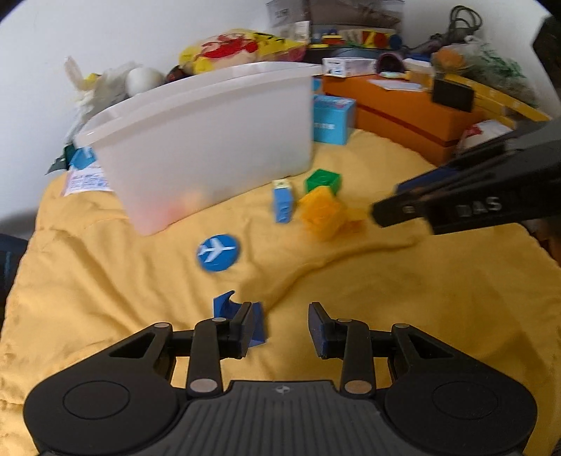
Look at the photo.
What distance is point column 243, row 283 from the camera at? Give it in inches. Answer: 8.6 in
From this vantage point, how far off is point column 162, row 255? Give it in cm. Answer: 25.1 cm
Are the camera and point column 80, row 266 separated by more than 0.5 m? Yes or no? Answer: no
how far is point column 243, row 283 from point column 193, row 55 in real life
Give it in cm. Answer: 53.2 cm
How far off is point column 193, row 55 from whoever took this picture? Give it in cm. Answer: 43.5 cm
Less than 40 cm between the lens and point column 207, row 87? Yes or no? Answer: yes
